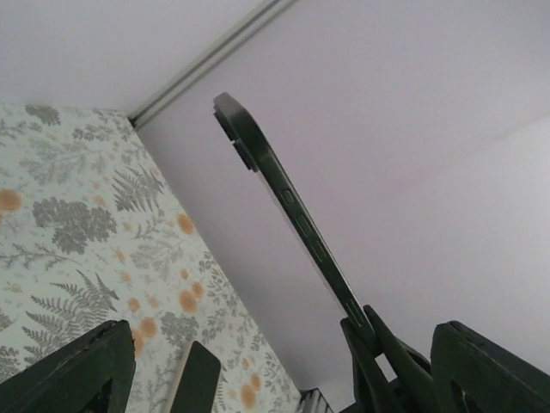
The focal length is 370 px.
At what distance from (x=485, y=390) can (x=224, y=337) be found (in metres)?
0.651

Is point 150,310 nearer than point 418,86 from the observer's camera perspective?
Yes

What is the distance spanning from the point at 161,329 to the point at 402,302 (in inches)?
18.64

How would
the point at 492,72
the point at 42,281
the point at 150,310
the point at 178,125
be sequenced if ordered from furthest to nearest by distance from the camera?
the point at 178,125 > the point at 492,72 > the point at 150,310 > the point at 42,281

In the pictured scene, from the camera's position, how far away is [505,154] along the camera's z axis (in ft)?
2.139

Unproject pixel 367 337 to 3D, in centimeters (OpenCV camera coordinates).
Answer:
(4.6, 6.5, 18.4)

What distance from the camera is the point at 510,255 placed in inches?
26.91

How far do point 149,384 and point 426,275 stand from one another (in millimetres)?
533

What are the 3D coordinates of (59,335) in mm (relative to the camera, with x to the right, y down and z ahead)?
(-250, 149, 429)

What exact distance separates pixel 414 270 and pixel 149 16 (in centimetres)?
64.6

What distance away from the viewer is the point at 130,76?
0.667 metres

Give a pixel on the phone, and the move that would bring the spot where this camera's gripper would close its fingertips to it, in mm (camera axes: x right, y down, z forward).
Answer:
(289, 206), offset (3, -34, 47)

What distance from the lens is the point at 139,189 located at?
0.686 meters

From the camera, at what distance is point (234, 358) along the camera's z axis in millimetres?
666

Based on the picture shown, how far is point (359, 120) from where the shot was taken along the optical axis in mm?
707

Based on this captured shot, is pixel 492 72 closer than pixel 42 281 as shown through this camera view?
No

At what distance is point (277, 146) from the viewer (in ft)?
2.492

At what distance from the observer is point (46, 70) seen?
1.716 ft
